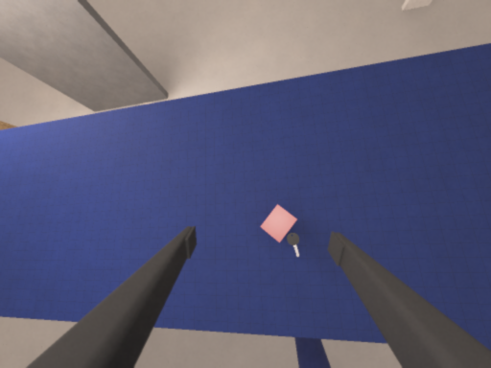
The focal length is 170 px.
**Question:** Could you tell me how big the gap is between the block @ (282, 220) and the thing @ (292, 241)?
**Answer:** 1.1 cm

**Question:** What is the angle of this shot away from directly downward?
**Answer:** 15°

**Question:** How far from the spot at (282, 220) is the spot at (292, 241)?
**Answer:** 8.8 cm

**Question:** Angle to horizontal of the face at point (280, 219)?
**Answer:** 0°

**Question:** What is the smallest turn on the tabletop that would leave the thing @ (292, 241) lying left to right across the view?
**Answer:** 86°

